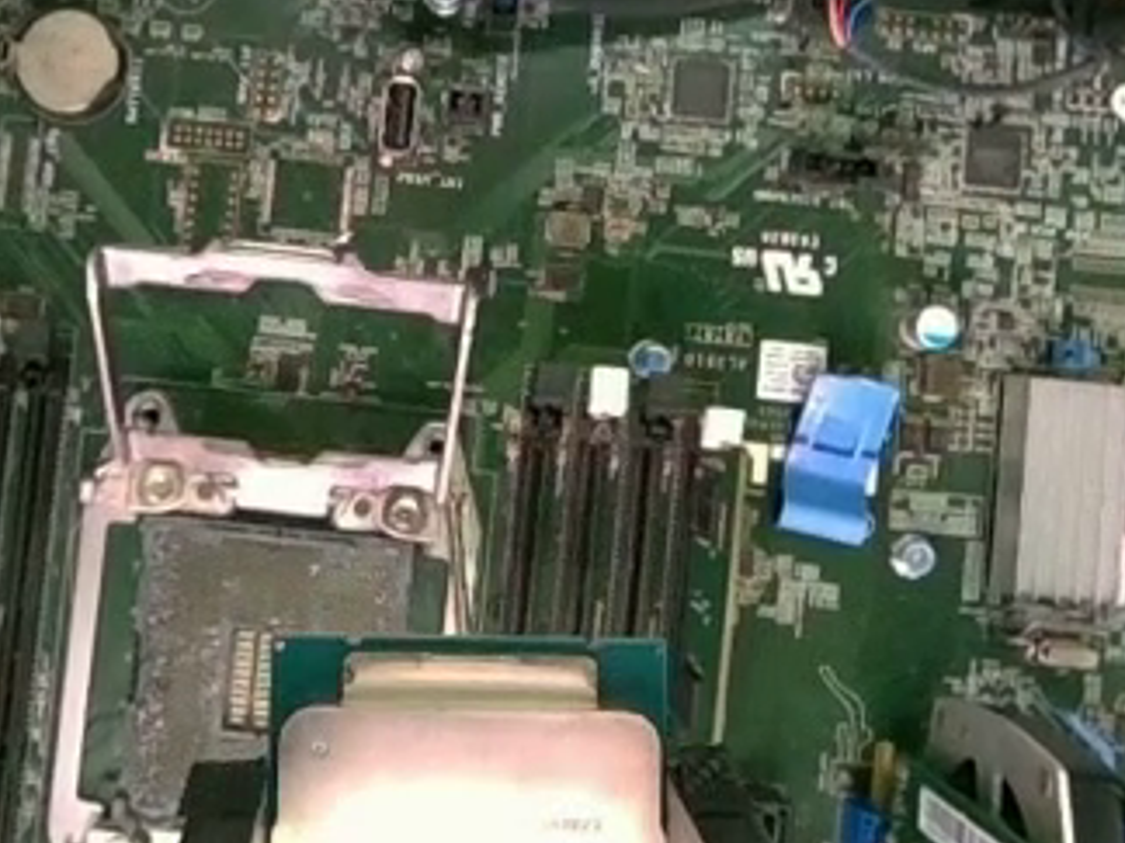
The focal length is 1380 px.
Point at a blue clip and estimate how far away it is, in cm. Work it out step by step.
Location: (845, 431)
Edge pixels: (819, 540), (853, 381)
Size in pixels = sqrt((853 - 819)**2 + (540 - 381)**2) = 163 px
Physical size ~ 3.1 cm
Depth = focal length * physical size / size in pixels = 1380 * 3.1 / 163 = 26.2 cm
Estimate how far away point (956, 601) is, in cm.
26.1
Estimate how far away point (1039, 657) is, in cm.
25.9
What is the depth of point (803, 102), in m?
0.269
